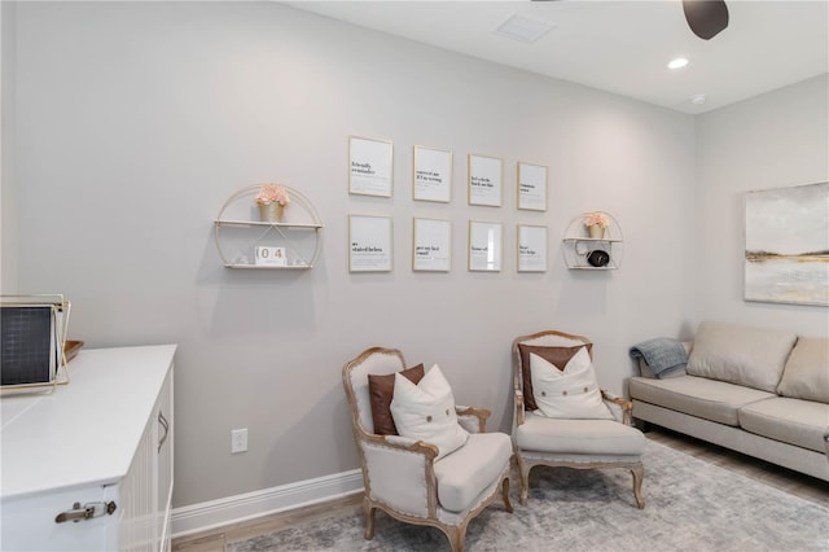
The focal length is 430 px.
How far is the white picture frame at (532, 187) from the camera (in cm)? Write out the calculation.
Endpoints: (532, 163), (532, 211)
True size ≈ 35.9 cm
Size in pixels = 211 - 163 = 48 px
Depth = focal length · true size / size in pixels = 430 · 35.9 / 48 = 321.6 cm
